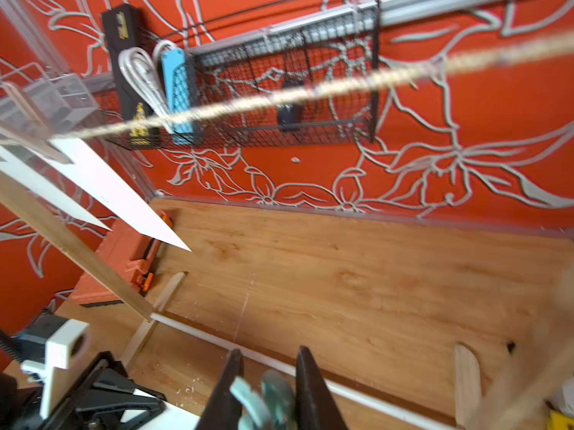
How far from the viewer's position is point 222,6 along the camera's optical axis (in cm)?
44.6

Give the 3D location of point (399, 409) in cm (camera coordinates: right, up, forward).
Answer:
(15.8, -25.8, 37.8)

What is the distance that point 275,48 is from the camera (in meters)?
0.439

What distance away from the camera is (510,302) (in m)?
0.445

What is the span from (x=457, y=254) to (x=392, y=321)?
0.610 feet

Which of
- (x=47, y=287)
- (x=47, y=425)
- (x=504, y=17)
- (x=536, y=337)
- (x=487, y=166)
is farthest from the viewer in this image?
(x=47, y=287)

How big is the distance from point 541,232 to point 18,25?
1.243 metres

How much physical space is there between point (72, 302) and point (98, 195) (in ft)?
2.105

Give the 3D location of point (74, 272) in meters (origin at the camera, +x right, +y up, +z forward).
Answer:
(-0.670, -0.171, 0.768)

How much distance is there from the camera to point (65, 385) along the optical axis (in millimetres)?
247

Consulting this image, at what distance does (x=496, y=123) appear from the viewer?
17.83 inches

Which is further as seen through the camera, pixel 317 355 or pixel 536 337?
pixel 317 355

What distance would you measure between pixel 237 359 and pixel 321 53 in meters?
0.474

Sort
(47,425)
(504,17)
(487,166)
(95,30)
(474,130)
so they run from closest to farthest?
(47,425)
(504,17)
(474,130)
(487,166)
(95,30)

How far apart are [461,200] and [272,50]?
18.44 inches

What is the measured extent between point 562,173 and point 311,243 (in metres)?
0.459

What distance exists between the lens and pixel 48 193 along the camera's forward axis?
28.3 cm

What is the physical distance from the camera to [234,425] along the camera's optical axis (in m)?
0.068

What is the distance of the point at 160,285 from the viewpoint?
64.8 cm

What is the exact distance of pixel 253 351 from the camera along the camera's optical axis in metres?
0.473

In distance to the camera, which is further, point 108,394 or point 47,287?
point 47,287

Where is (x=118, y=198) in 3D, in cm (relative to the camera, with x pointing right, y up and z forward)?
(-16.3, 1.5, 23.7)

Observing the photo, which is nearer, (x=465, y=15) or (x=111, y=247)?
(x=465, y=15)
